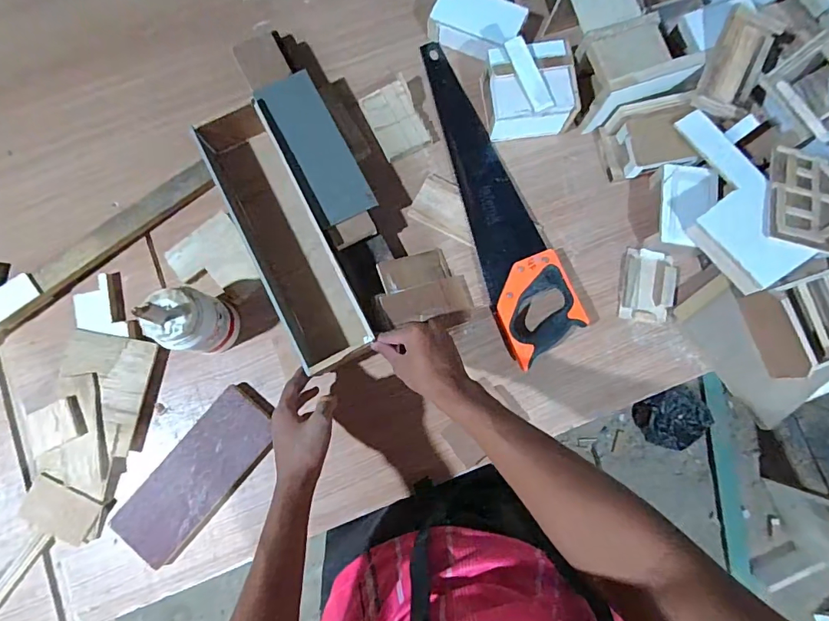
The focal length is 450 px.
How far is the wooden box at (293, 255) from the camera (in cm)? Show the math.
Edge pixels: (222, 117), (344, 364)
Actual size: about 38.8 cm
Size in the image = sqrt((344 - 222)^2 + (364 - 117)^2) = 275 px
Distance = focal length * actual size / size in the image = 450 * 38.8 / 275 = 63.5 cm
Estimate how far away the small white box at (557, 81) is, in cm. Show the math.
Edge pixels: (483, 96), (577, 83)
Actual size: about 14.2 cm
Size in the image = sqrt((577 - 483)^2 + (96 - 83)^2) = 95 px
Distance = focal length * actual size / size in the image = 450 * 14.2 / 95 = 67.3 cm
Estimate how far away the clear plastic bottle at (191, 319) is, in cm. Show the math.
Edge pixels: (133, 314), (239, 323)
Actual size: about 13.8 cm
Size in the image = sqrt((239 - 133)^2 + (323 - 314)^2) = 106 px
Distance = focal length * actual size / size in the image = 450 * 13.8 / 106 = 58.6 cm
